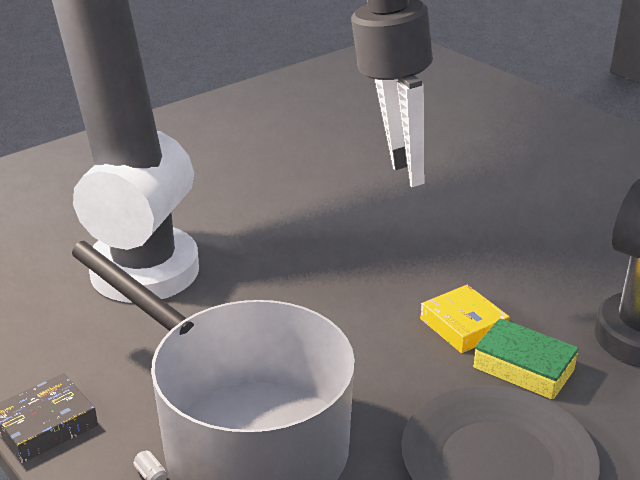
1. Tell me how far it is between the sponge at pixel [525, 358] and the box at pixel [461, 317]. [millimeters] A rough figure will do. Just the number.
105
2. Give the depth of point [379, 308] relative to the camera. [millimeters] A rough figure will do. Just the number.
1218
3. distance from camera to point [475, 179] in millimeters? A rough figure will do. Just the number.
1496
4. Is the pot at pixel [245, 386] more than 3000 millimeters from where the picture was taken? Answer yes or no.
No
